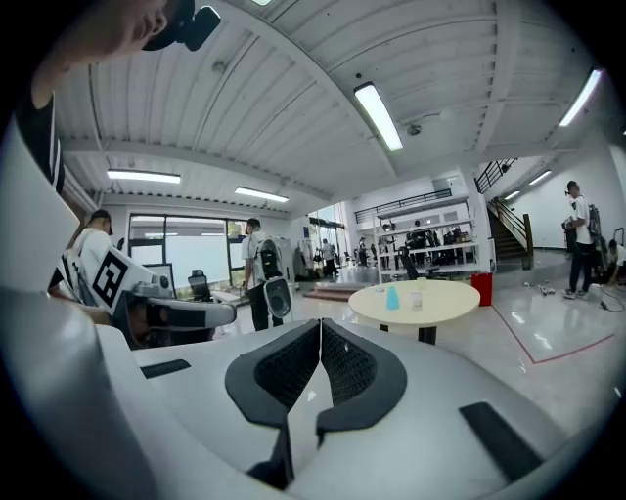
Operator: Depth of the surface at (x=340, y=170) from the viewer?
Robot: 9.4 feet
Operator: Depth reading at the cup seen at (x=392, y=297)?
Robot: 2.7 feet
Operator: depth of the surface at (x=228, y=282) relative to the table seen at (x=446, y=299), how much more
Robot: 10.0 feet
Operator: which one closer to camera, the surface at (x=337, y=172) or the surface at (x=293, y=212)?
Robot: the surface at (x=337, y=172)
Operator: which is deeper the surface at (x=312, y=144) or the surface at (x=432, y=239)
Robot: the surface at (x=432, y=239)
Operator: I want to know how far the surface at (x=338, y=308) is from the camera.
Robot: 10.1 feet
